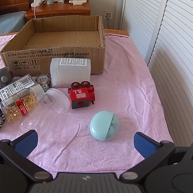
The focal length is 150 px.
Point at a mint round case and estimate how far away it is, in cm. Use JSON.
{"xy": [104, 125], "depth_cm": 25.4}
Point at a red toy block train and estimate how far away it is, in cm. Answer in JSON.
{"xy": [82, 95], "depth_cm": 29.0}
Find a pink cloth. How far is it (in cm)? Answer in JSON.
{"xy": [127, 84], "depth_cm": 34.8}
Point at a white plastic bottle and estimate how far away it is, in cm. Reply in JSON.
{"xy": [70, 74], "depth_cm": 30.4}
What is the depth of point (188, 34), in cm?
40.0
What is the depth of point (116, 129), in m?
0.254
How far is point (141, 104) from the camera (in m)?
0.306
